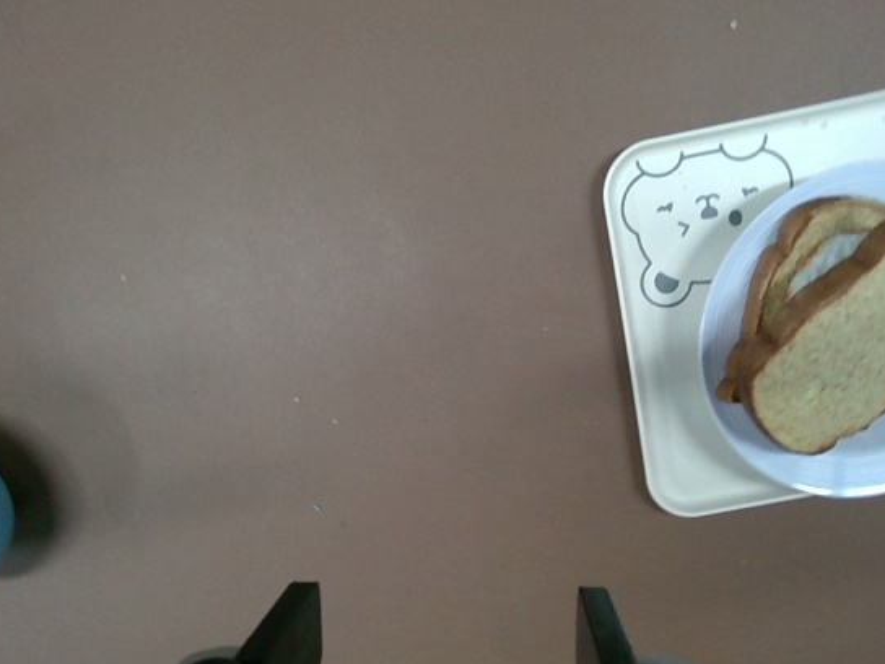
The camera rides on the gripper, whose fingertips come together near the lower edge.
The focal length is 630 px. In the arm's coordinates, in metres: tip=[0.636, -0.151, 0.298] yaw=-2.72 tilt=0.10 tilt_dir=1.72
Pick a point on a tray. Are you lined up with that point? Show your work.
Tray: pixel (680, 194)
Going straight down, the gripper lands at: (485, 407)
Error right in the image ≈ 0.135 m
Error up in the image ≈ 0.147 m
Image right, in the arm's axes = (cos(yaw), sin(yaw)) = (cos(-2.72), sin(-2.72)) = (-0.912, -0.409)
Image up, in the arm's axes = (-sin(yaw), cos(yaw)) = (0.409, -0.912)
Move = error right × image right + error up × image up = 0.135 × (-0.912, -0.409) + 0.147 × (0.409, -0.912) = (-0.063, -0.189) m
New position = tip + move = (0.636, -0.151) + (-0.063, -0.189) = (0.573, -0.340) m
Distance to move = √((-0.063)² + (-0.189)²) = 0.199 m
Lined up (within 0.02 m)? 0.199 ≥ 0.02, so no
